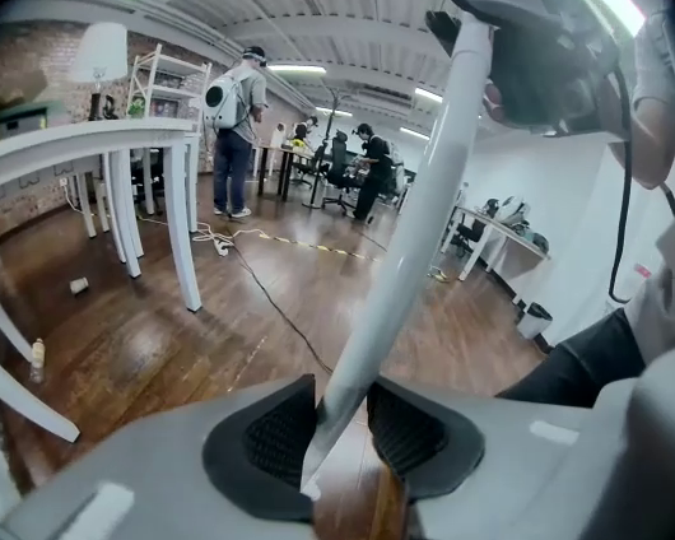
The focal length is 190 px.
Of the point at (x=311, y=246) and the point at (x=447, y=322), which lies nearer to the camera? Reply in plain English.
In the depth comparison of the point at (x=311, y=246) and the point at (x=447, y=322), the closer one is the point at (x=447, y=322).
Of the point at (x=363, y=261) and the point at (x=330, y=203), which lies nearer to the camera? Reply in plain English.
In the depth comparison of the point at (x=363, y=261) and the point at (x=330, y=203), the closer one is the point at (x=363, y=261).
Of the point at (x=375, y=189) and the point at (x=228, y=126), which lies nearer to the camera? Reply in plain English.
In the depth comparison of the point at (x=375, y=189) and the point at (x=228, y=126), the closer one is the point at (x=228, y=126).
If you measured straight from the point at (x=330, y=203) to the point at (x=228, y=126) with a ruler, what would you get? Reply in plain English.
Between the point at (x=330, y=203) and the point at (x=228, y=126), the distance is 2.13 m.
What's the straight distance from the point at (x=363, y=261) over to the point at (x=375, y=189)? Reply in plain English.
Measured point to point, the point at (x=363, y=261) and the point at (x=375, y=189) are 1.53 m apart.
